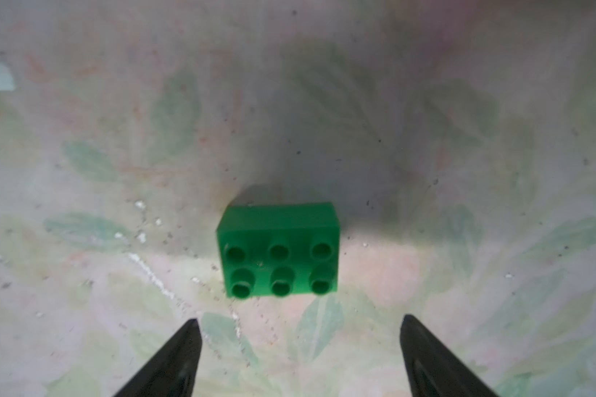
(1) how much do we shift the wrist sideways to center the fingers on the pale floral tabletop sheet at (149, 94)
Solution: 5.4cm left
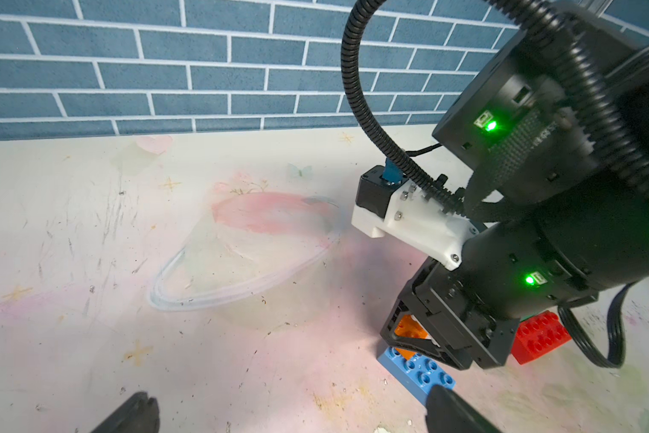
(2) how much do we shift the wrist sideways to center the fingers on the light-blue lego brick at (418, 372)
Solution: 11.7cm right
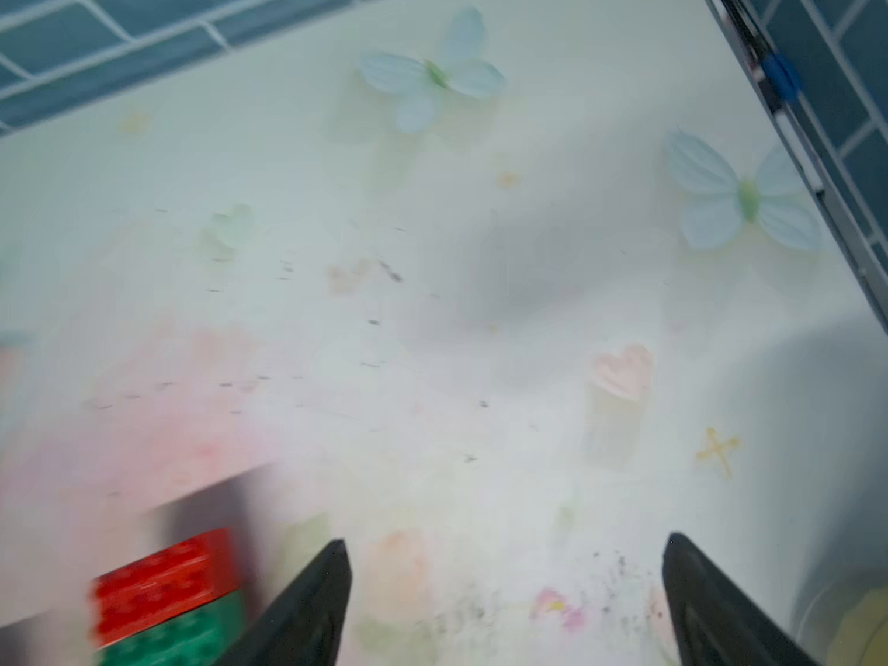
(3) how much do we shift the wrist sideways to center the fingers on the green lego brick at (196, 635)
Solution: 15.2cm left
